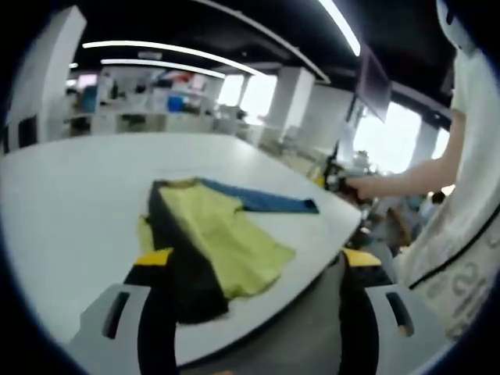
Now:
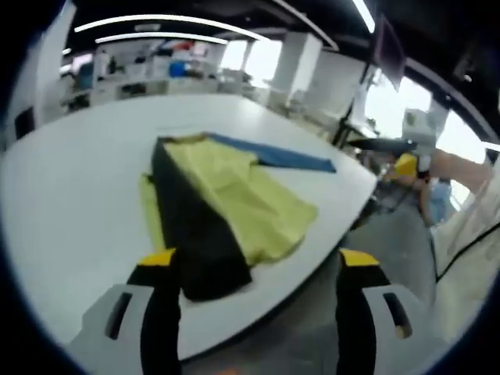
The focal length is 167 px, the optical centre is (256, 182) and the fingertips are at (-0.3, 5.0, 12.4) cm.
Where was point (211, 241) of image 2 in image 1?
[196, 275]
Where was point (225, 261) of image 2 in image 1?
[206, 292]
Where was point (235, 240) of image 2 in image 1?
[216, 277]
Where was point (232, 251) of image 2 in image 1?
[213, 285]
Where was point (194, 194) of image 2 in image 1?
[184, 237]
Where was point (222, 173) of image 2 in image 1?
[209, 218]
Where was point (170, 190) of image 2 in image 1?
[164, 232]
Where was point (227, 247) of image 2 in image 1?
[209, 281]
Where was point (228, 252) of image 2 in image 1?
[209, 286]
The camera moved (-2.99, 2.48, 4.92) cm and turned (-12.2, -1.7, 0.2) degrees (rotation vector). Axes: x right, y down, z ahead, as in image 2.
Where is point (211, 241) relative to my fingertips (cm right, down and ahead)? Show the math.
Match in image 1: (196, 275)
Lens distortion: too large to triangulate
Estimated depth ≈ 20.5 cm
Right of the camera ≈ -6.0 cm
Down from the camera ≈ 7.7 cm
Offset = (right, down, depth) - fingertips = (-6.0, 7.7, 20.5) - (-0.3, 5.0, 12.4) = (-5.7, 2.7, 8.1) cm
Is that point where the fingertips would close? no
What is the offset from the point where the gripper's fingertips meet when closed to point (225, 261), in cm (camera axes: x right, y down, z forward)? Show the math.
Match in image 1: (206, 292)
Lens distortion: too large to triangulate
Estimated depth ≈ 18.4 cm
Right of the camera ≈ -3.8 cm
Down from the camera ≈ 9.6 cm
Offset = (right, down, depth) - fingertips = (-3.8, 9.6, 18.4) - (-0.3, 5.0, 12.4) = (-3.5, 4.6, 6.0) cm
Is that point where the fingertips would close? no
